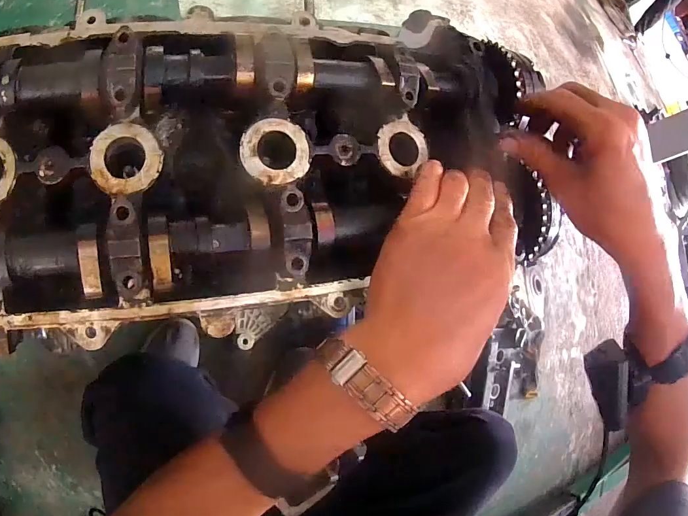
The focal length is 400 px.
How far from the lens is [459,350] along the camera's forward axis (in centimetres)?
20.2

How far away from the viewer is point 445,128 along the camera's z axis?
278 mm

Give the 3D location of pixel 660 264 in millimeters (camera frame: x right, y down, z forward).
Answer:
(203, 11, 199)

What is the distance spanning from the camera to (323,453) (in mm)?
199

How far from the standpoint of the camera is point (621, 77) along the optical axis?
1824 millimetres

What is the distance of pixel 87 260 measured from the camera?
0.532 feet

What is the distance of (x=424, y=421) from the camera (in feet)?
1.465

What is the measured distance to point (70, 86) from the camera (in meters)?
0.164

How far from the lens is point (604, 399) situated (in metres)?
0.237

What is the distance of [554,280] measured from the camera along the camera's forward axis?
1.194 metres

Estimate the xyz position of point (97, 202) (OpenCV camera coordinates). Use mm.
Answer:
(-138, -28, 194)
